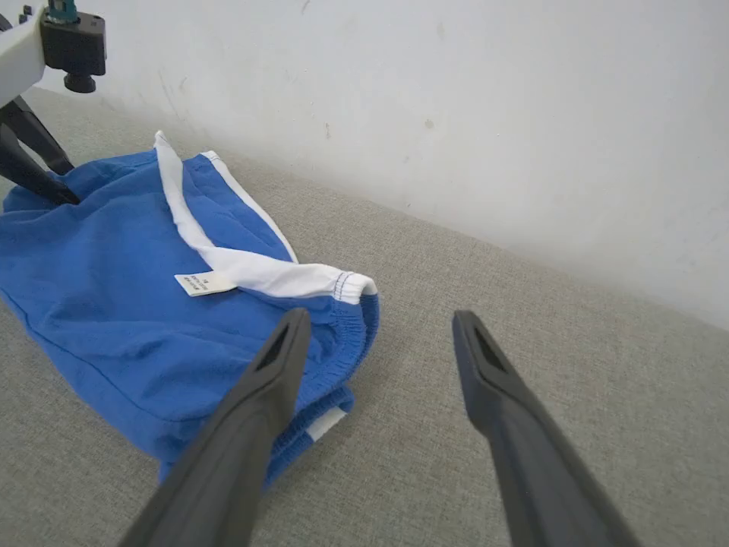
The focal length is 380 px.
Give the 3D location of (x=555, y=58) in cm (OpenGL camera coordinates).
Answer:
(16.5, 18.7, -31.0)

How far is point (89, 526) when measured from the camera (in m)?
0.164

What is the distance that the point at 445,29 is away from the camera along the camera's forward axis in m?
0.332

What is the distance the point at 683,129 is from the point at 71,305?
1.541 feet

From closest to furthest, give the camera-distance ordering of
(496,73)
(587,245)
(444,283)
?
(444,283) → (496,73) → (587,245)

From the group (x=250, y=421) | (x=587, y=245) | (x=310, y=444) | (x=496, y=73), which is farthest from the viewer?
(x=587, y=245)

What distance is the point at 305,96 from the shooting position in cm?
44.4

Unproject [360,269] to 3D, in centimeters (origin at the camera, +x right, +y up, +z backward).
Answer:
(-0.3, 0.3, -29.3)

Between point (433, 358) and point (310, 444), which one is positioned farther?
point (433, 358)

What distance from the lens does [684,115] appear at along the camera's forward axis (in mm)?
295

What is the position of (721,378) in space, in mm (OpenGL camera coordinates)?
(275, -81, -266)

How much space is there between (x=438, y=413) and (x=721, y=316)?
1.360 ft

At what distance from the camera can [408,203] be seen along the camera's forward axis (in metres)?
0.488

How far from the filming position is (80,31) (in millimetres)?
219

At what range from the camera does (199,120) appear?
1.800ft

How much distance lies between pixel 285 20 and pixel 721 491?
52.9 cm

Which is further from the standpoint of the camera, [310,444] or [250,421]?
[310,444]

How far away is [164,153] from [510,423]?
13.72 inches

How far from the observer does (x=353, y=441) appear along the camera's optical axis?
199mm

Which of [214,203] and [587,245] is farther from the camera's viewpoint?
[587,245]

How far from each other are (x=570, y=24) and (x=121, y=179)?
38.8 centimetres

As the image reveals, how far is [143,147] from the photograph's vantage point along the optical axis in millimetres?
396

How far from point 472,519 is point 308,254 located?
20.5cm
